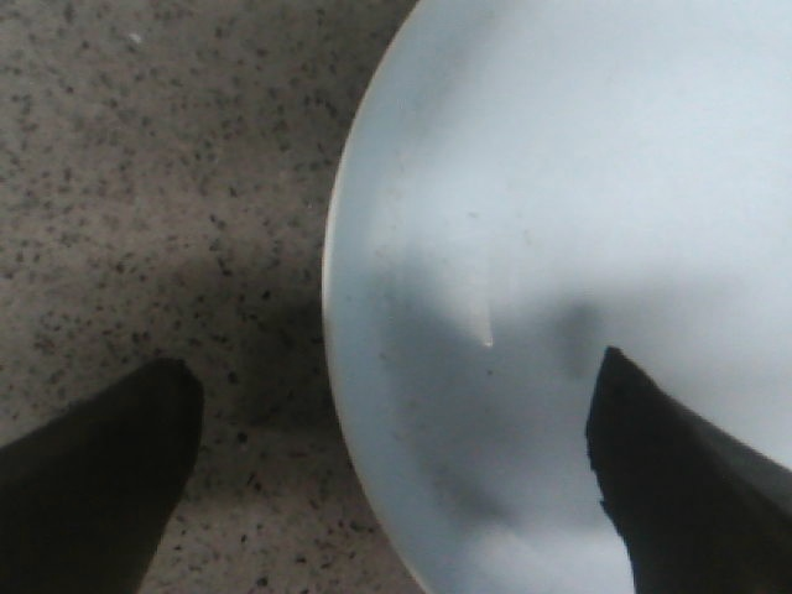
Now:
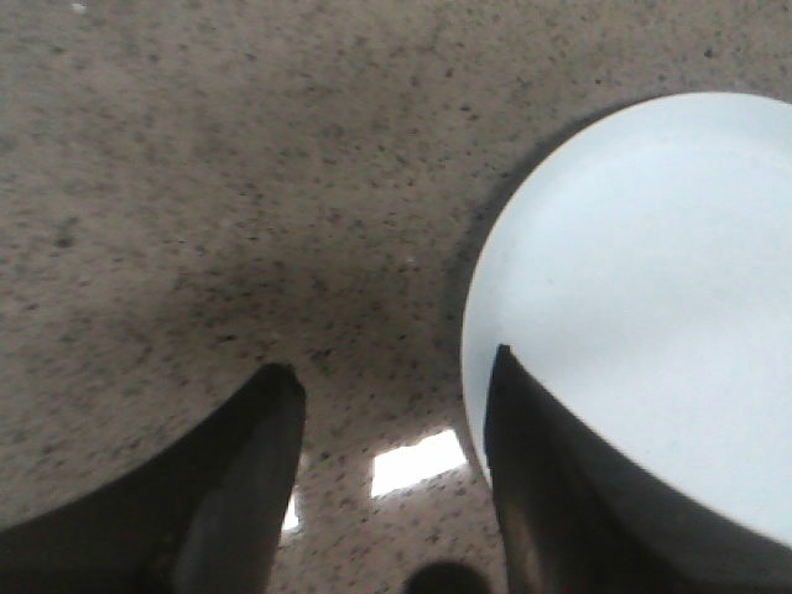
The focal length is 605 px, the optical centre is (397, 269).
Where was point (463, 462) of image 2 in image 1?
out of view
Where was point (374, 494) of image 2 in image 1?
out of view
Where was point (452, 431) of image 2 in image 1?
out of view
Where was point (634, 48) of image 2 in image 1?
out of view
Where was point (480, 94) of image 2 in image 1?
out of view
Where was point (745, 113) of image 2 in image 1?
out of view
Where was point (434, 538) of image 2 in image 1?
out of view
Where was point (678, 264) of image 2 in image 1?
out of view
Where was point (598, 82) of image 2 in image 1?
out of view
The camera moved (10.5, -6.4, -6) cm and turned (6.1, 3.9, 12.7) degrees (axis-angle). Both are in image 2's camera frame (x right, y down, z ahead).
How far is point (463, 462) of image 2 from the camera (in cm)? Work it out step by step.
Same point in image 1: out of view, so can't triangulate
Depth ~ 20.9 cm
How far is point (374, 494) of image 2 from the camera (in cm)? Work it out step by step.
Same point in image 1: out of view, so can't triangulate
Depth ~ 20.6 cm
